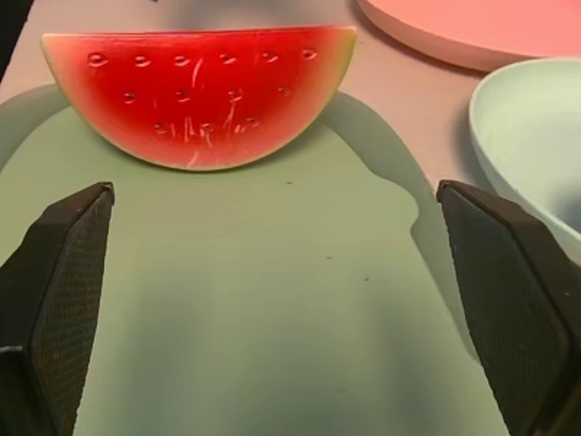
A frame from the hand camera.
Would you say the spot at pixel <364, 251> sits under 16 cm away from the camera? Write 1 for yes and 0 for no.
0
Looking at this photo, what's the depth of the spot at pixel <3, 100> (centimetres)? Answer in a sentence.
Relative to the camera, the spot at pixel <3, 100> sits at a depth of 28.2 cm.
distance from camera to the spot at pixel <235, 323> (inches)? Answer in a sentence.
Looking through the camera, the spot at pixel <235, 323> is about 8.5 in away.
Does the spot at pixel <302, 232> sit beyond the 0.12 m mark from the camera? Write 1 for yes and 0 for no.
1
